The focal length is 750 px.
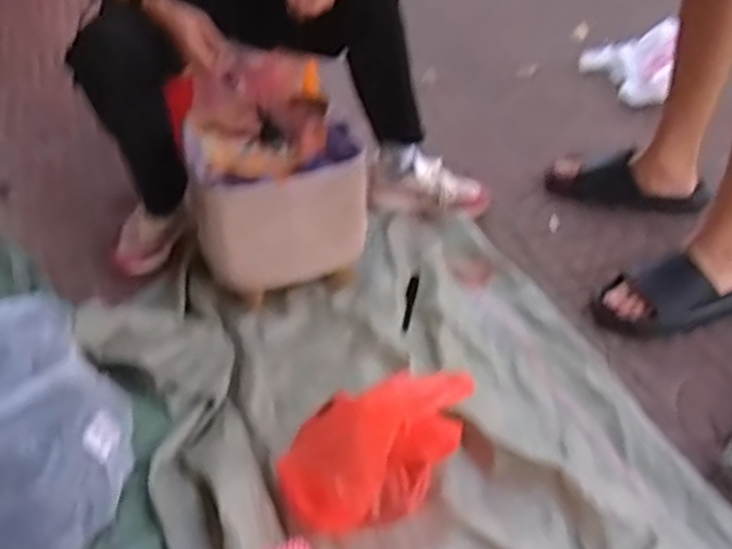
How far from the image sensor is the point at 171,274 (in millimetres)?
1196

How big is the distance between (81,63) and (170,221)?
0.30m

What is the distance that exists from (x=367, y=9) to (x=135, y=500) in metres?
0.78

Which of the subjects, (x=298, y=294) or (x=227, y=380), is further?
(x=298, y=294)

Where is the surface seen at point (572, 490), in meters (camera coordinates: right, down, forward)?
(0.244, 0.256, 0.900)

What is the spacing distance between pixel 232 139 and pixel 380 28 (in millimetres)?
288

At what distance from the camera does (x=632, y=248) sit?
1328mm

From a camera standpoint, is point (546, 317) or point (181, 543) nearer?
point (181, 543)

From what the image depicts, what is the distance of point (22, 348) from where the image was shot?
37.11 inches

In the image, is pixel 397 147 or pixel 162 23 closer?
pixel 162 23

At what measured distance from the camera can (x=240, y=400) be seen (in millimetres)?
1028

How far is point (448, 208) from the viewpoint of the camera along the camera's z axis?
4.352 feet

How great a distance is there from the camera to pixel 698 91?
1.19 m

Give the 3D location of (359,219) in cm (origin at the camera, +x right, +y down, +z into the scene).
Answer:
(-1.0, -8.2, 113.1)

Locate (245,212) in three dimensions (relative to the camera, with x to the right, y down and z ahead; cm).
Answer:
(-16.8, -8.7, 104.5)

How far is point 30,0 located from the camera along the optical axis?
2.10 metres

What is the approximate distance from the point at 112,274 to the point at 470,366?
604mm

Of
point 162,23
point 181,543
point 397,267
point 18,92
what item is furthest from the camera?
point 18,92

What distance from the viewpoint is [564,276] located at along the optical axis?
4.065 feet

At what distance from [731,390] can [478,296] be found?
37.6 centimetres

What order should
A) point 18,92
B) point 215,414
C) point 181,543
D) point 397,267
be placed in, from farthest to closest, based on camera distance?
point 18,92
point 397,267
point 215,414
point 181,543

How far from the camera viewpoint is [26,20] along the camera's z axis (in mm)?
2011

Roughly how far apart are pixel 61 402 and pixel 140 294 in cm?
30.5
